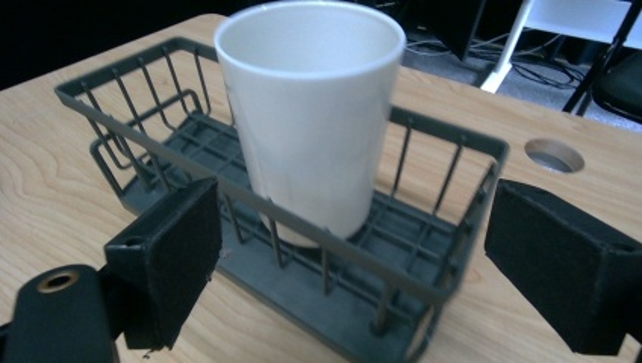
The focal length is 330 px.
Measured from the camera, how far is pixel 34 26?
77.8cm

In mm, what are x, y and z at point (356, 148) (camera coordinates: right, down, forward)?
(14, -13, 131)

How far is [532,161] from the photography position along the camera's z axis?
299 mm

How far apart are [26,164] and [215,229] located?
316mm

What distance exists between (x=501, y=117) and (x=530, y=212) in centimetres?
32.1

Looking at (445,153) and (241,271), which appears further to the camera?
(445,153)

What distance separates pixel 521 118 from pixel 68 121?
18.80 inches

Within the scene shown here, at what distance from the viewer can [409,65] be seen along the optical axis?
1.720 metres

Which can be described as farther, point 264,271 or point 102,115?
point 264,271

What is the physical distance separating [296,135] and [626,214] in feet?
0.933

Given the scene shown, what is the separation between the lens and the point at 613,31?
1332 mm

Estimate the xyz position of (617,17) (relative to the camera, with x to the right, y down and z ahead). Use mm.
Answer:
(1182, -654, 1308)

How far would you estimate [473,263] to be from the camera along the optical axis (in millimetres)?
223

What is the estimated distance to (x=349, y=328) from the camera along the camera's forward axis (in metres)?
0.177

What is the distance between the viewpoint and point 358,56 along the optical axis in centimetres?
15.9

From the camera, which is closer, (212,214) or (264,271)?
(212,214)

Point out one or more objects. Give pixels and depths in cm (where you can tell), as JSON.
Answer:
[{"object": "dark wire basket", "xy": [455, 142]}, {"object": "tall white cup", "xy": [315, 120], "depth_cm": 11.5}]

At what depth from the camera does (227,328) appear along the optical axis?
192mm
